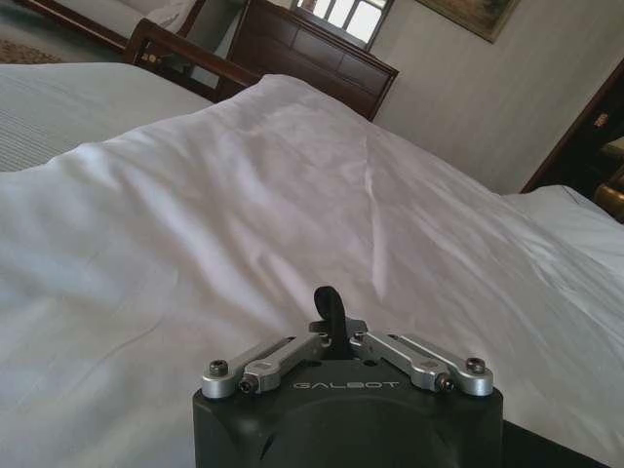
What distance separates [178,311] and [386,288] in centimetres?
18.9

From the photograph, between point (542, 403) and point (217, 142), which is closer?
point (542, 403)

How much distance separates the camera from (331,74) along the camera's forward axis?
274.7 cm

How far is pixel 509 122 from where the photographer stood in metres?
3.223

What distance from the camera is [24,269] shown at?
186mm

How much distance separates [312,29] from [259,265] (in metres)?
2.782

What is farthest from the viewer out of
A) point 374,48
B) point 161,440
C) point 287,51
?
point 374,48

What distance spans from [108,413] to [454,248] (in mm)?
481

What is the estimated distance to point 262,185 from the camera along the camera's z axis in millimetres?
410

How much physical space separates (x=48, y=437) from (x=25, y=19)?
11.733ft

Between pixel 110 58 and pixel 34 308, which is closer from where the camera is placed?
pixel 34 308

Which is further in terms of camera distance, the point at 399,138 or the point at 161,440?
the point at 399,138

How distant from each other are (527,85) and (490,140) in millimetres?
498

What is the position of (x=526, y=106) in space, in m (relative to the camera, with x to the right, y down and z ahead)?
(1.766, -1.103, 3.165)

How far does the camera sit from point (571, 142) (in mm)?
3127

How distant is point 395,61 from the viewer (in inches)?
121.68

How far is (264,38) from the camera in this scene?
2676 millimetres

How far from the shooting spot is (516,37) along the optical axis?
2.966 metres

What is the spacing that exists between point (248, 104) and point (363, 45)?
2645 millimetres

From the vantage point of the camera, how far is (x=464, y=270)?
48.6 centimetres

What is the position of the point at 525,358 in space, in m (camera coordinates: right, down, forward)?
(0.215, 0.121, 0.389)

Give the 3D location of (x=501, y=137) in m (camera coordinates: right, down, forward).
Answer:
(1.609, -0.873, 3.279)

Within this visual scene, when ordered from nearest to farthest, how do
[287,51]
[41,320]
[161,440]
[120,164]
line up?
[161,440], [41,320], [120,164], [287,51]
